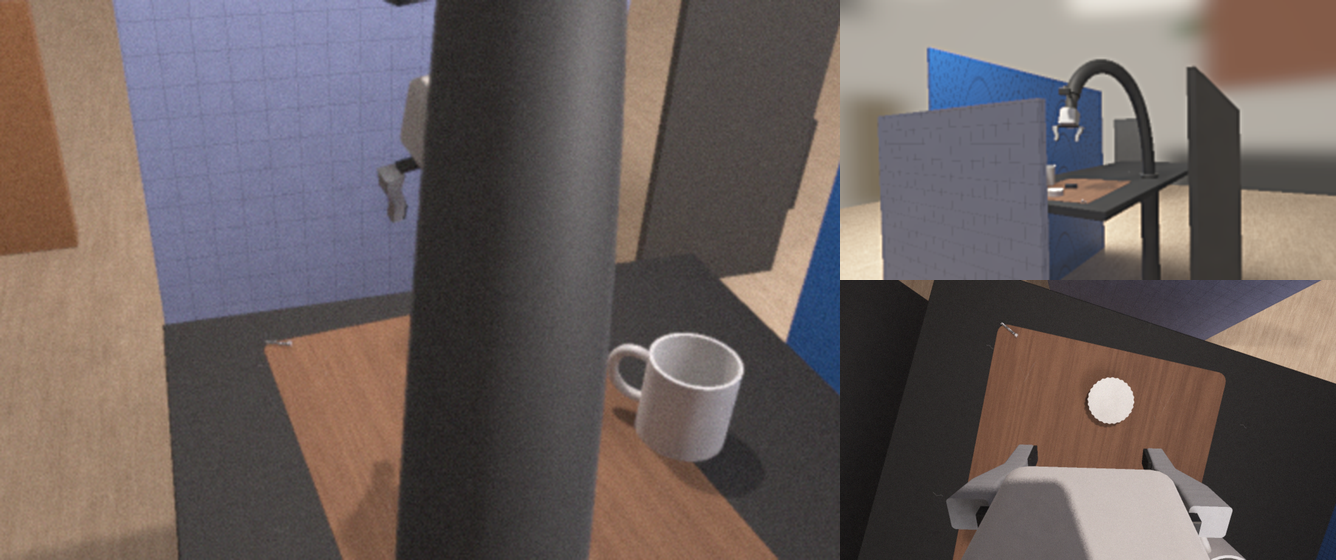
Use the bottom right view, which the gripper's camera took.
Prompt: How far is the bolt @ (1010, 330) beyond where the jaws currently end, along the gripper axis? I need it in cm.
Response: Approx. 21.3 centimetres.

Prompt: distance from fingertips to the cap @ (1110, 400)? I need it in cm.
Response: approx 17.7 centimetres

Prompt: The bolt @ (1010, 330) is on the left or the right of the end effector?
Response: Easy: left.

